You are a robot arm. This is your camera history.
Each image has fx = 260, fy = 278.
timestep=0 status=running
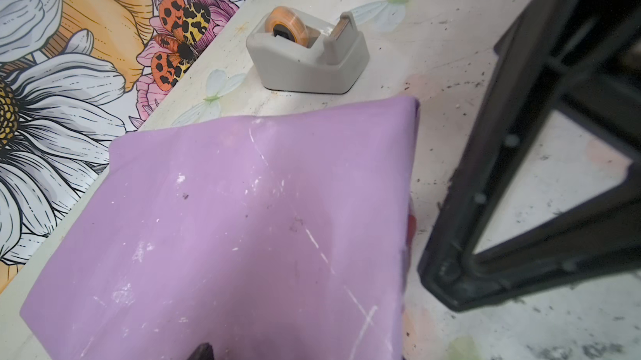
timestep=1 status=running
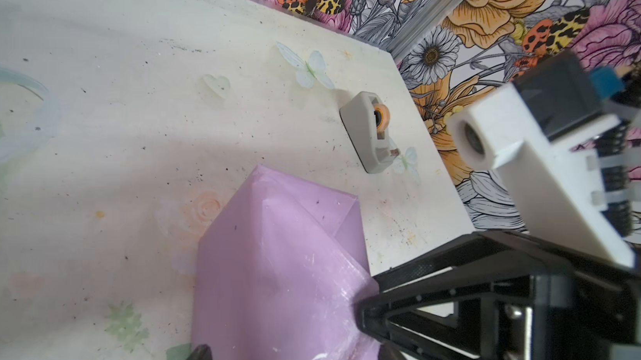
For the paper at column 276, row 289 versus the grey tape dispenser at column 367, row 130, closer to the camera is the paper.
